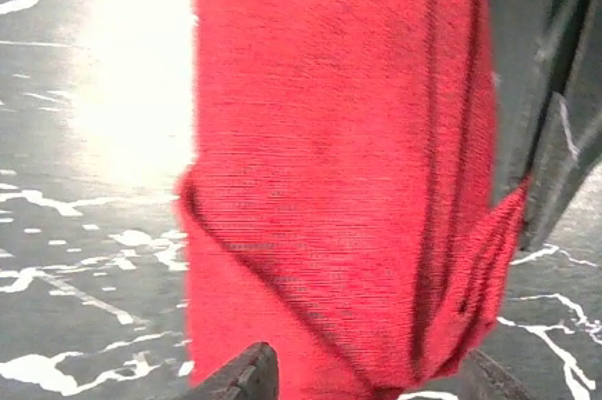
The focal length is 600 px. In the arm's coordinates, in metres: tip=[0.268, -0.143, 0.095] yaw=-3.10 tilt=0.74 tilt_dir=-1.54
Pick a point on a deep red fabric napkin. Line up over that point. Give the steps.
Deep red fabric napkin: pixel (350, 242)
Spot straight below the gripper: (365, 303)
Gap right in the picture ≈ -0.006 m
Gap up in the picture ≈ 0.023 m
Picture right, in the arm's axes = (cos(yaw), sin(yaw)) = (cos(-3.10), sin(-3.10)) = (-0.999, -0.042)
Picture up, in the arm's axes = (-sin(yaw), cos(yaw)) = (0.042, -0.999)
Move = gap right × picture right + gap up × picture up = -0.006 × (-0.999, -0.042) + 0.023 × (0.042, -0.999) = (0.007, -0.023) m
Target = tip + move = (0.268, -0.143) + (0.007, -0.023) = (0.275, -0.166) m
Distance to move = √(0.007² + (-0.023)²) = 0.024 m
Lined up to begin with (within 0.02 m)? 0.024 ≥ 0.02, so no
